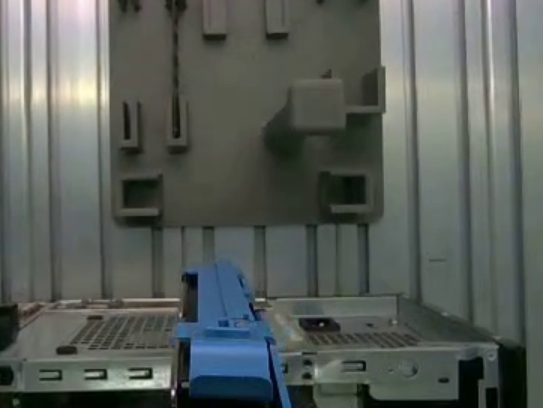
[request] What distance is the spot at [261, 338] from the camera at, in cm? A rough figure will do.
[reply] 14 centimeters
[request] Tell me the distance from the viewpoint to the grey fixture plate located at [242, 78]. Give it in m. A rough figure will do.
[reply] 0.45 meters
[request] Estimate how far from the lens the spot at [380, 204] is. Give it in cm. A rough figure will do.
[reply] 47 centimeters
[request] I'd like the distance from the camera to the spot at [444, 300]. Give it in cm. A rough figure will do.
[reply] 48 centimeters
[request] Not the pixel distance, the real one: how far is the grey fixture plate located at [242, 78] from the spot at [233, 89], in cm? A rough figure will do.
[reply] 1 centimeter
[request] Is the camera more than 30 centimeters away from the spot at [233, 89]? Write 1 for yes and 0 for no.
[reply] 1
